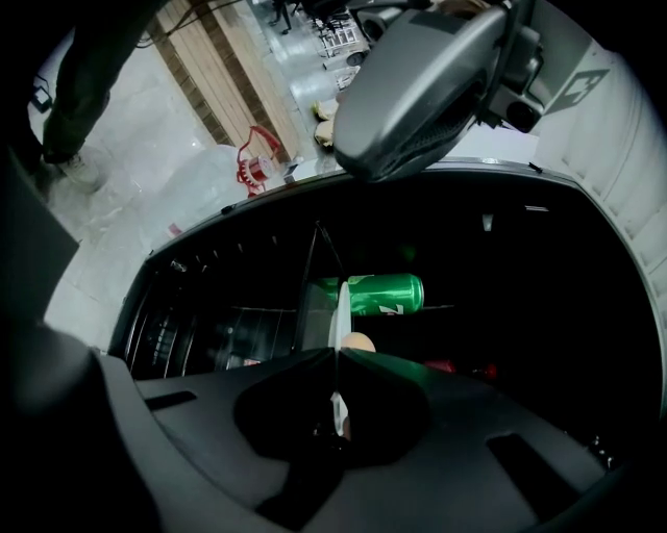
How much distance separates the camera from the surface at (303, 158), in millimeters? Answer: 1429 millimeters
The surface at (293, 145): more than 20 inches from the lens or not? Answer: yep
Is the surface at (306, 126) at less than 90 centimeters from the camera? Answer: nope
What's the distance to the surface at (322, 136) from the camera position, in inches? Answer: 54.3 inches
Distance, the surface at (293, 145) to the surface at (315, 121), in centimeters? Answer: 69.5 centimeters
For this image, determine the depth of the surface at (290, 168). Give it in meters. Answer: 1.404 meters
